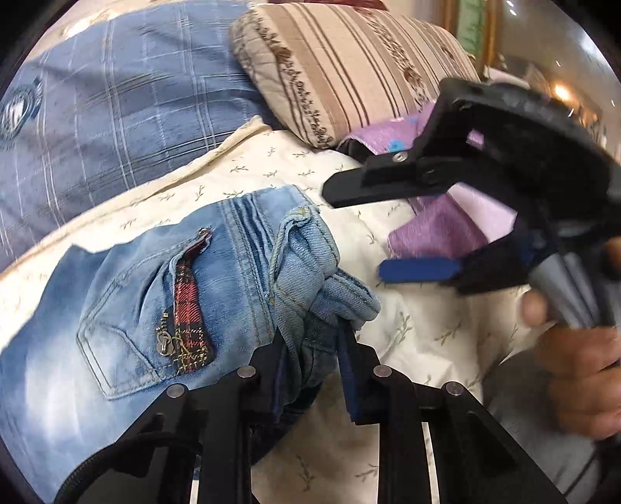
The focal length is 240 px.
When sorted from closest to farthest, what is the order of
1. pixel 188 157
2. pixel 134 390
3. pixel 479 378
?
pixel 134 390 < pixel 479 378 < pixel 188 157

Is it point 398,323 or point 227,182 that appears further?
point 227,182

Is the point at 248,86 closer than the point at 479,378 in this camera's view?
No

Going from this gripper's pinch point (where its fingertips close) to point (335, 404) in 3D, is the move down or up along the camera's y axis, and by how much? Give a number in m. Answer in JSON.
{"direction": "down", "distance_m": 0.040}

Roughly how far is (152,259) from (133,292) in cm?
2.5

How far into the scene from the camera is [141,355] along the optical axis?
0.289ft

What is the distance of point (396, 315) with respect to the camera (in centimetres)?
14.2

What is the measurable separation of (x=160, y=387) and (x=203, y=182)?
231 millimetres

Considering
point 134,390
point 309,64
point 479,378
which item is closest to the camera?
point 134,390

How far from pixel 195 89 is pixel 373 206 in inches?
11.40

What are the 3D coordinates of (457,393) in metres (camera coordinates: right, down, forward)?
(0.048, 0.043, 0.060)

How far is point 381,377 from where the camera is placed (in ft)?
0.238

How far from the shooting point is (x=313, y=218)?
11.2 cm

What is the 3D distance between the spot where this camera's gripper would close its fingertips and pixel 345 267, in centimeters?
5.6

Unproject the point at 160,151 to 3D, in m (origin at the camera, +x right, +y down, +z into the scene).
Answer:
(-0.203, -0.151, 0.246)

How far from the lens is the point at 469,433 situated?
0.043 m

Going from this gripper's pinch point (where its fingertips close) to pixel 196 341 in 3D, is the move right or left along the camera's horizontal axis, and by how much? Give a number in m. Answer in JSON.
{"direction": "left", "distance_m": 0.053}

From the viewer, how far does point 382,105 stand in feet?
0.904

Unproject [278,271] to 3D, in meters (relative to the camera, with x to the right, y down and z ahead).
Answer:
(-0.015, 0.003, 0.105)

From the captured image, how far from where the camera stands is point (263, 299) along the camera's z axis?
10.9 cm

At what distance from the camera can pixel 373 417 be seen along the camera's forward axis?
0.206ft

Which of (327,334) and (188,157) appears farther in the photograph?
(188,157)

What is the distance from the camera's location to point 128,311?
10.4cm

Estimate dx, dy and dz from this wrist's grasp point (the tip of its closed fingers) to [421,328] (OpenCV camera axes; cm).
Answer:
(7.0, 0.7, 0.8)

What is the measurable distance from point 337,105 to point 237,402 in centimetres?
32.1

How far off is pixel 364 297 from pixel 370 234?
9.8cm

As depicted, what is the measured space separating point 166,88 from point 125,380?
343 millimetres
